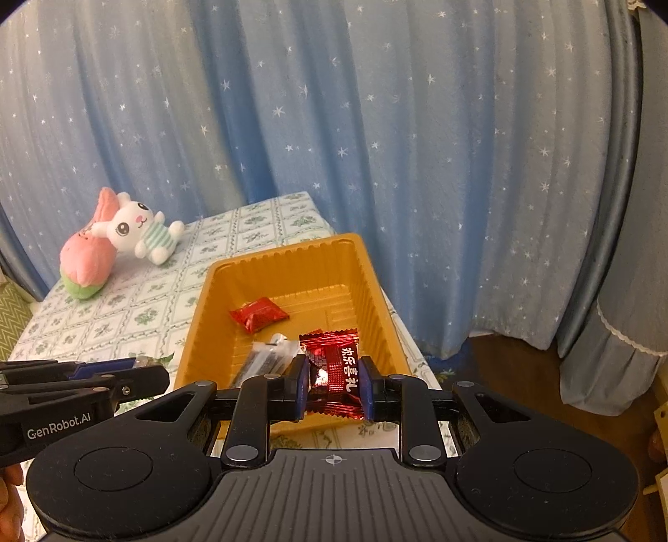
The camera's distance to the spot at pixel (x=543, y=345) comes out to 1072 mm.
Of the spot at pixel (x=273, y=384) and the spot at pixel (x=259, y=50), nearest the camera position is the spot at pixel (x=273, y=384).
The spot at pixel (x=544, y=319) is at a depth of 1019 mm.
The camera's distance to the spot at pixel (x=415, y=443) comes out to 61 mm.
